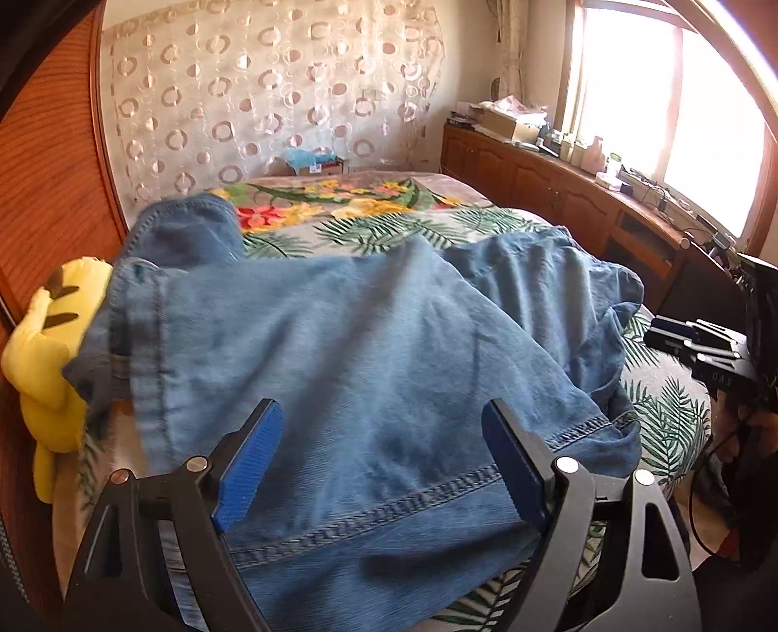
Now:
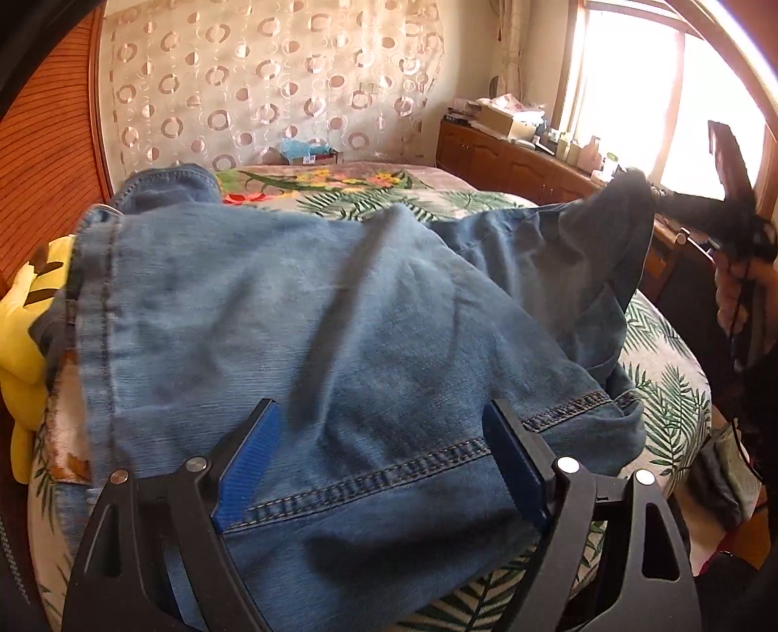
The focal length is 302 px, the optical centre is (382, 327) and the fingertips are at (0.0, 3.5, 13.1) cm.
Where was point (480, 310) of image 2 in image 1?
[496, 345]
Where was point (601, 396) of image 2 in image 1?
[601, 421]
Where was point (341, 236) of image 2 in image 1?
[366, 272]
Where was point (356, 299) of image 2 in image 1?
[386, 339]
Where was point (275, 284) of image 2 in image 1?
[310, 329]
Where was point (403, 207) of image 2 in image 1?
[422, 239]
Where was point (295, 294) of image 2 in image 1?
[329, 338]
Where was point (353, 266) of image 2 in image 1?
[380, 306]
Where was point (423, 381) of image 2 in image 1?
[449, 414]
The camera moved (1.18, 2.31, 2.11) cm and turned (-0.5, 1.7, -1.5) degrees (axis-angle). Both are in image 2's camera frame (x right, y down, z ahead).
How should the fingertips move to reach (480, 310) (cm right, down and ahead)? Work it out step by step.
Same point in image 1: (496, 345)
Lens distortion: small
Without the rotation = (496, 345) rotated by (0.5, -1.7, 1.5) degrees = (485, 345)
Disparity in y = 345 − 310 = 35 px
Pixels from centre = 345 − 327 = 18 px
Depth = (focal length × move down − pixels from centre × move ahead) ÷ disparity = (302 × 2.31 − 18 × 2.11) ÷ 35 = (697.62 − 37.98) ÷ 35 = 659.64 ÷ 35 = 18.8 cm
Right of the camera ≈ 6.4 cm
Down from the camera ≈ -1.1 cm
Offset = (right, down, depth) − fingertips = (6.4, -1.1, 18.8) − (0.0, 3.5, 13.1) = (6.4, -4.6, 5.7) cm
Would the fingertips close on that exact spot? no
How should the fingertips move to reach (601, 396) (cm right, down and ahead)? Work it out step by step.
Same point in image 1: (601, 421)
Lens distortion: too large to triangulate
Estimated depth ≈ 13.8 cm
Right of the camera ≈ 12.7 cm
Down from the camera ≈ 4.1 cm
Offset = (right, down, depth) − fingertips = (12.7, 4.1, 13.8) − (0.0, 3.5, 13.1) = (12.7, 0.6, 0.7) cm
Would the fingertips close on that exact spot? no
